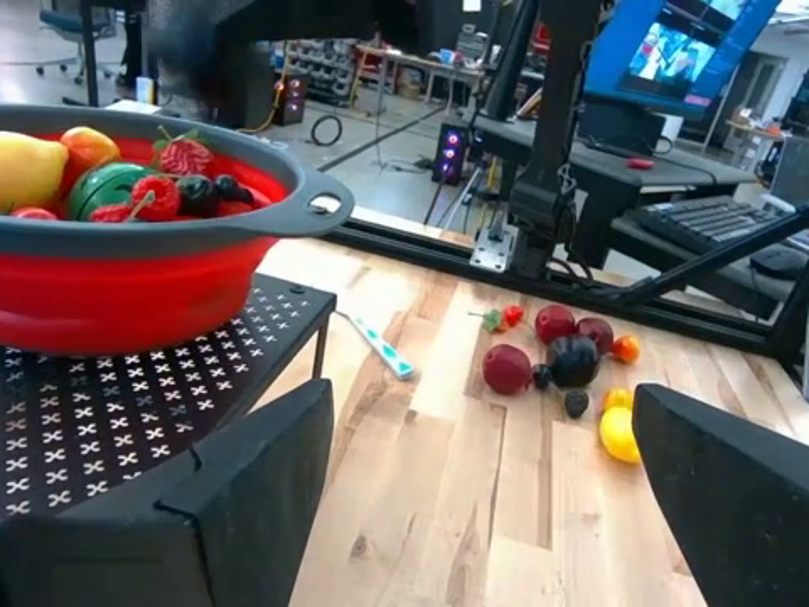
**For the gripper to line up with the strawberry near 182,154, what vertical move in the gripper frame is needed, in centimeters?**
up: 3

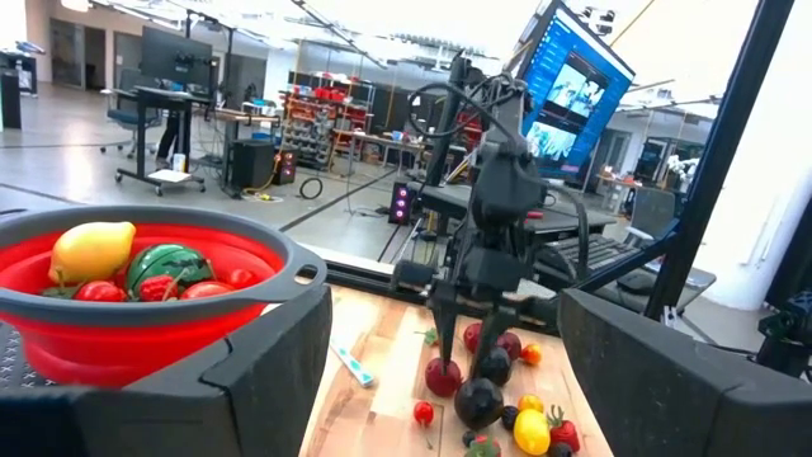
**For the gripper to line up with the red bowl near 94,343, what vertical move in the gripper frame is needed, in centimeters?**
down: 7

